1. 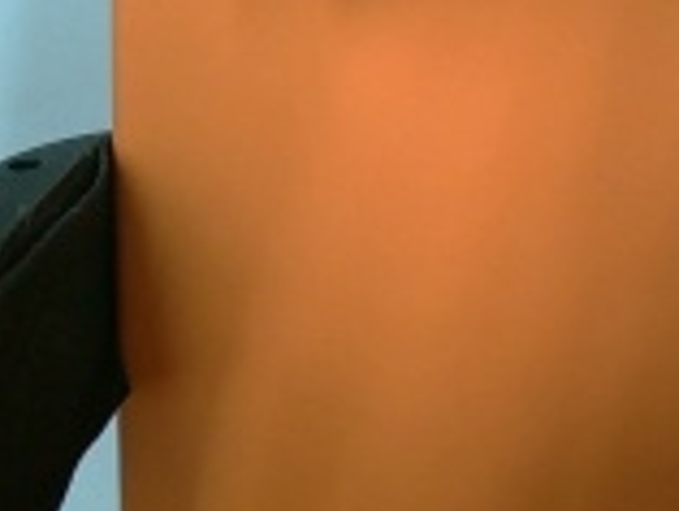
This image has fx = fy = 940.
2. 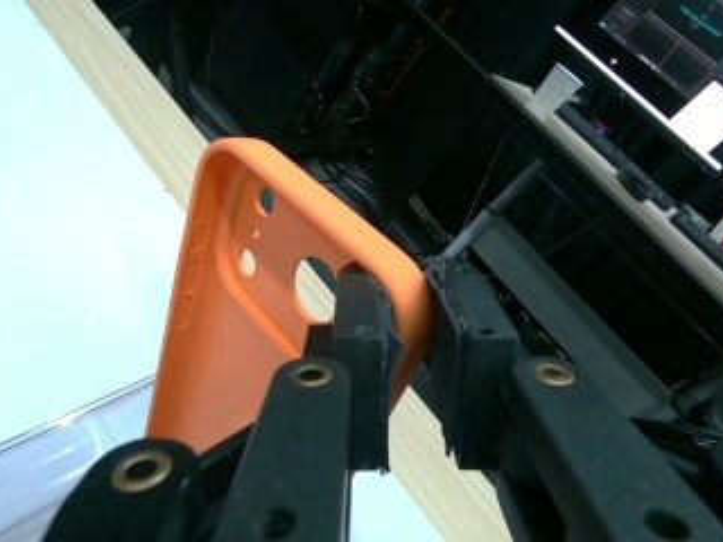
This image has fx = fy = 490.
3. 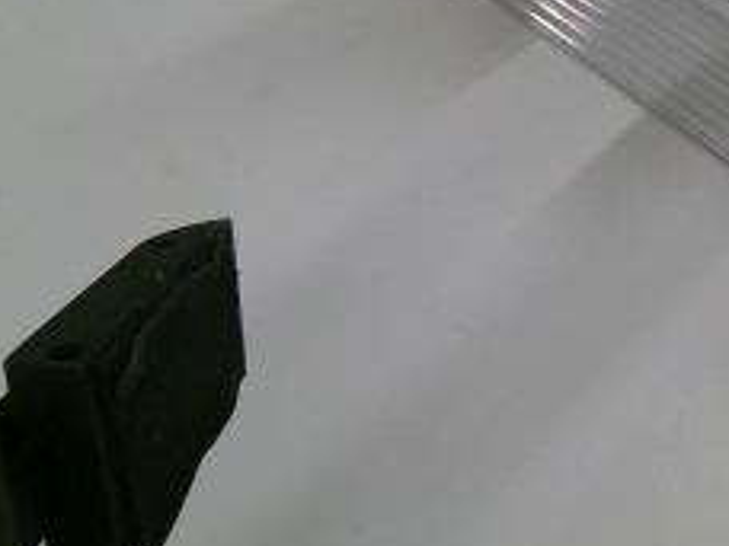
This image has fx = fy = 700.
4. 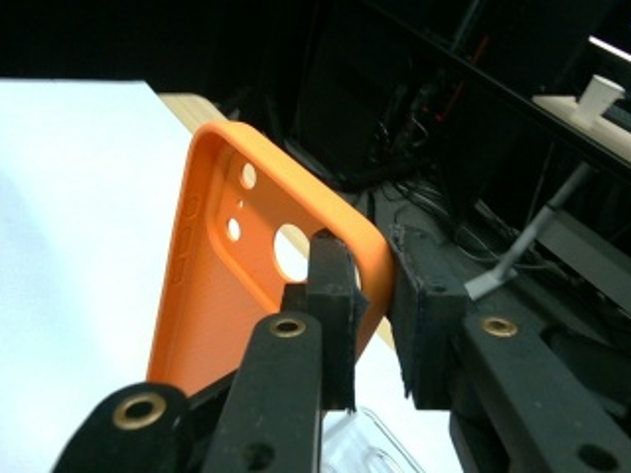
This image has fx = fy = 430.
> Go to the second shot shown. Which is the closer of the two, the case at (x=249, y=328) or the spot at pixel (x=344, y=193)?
the case at (x=249, y=328)
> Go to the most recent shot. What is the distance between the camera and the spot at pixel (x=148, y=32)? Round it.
134 centimetres
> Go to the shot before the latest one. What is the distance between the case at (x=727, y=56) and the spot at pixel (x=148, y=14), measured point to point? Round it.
29 centimetres
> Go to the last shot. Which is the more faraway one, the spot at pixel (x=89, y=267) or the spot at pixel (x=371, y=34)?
the spot at pixel (x=371, y=34)
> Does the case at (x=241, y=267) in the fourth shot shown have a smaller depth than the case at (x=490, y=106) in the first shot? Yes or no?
no
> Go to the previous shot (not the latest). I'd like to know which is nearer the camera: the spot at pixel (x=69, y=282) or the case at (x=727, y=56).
the spot at pixel (x=69, y=282)
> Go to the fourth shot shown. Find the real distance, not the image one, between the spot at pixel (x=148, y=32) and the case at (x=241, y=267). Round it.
145 centimetres
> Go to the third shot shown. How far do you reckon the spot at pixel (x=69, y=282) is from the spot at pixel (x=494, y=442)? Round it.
16 centimetres
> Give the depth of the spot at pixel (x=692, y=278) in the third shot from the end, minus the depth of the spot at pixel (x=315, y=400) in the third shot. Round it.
54 centimetres
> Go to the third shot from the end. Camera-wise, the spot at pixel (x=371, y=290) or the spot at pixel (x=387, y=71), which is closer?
the spot at pixel (x=371, y=290)
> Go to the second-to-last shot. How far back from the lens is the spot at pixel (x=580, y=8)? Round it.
35 centimetres
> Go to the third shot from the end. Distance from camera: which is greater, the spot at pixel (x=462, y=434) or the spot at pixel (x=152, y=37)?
the spot at pixel (x=152, y=37)
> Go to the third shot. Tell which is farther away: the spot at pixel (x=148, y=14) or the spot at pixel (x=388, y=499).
the spot at pixel (x=148, y=14)
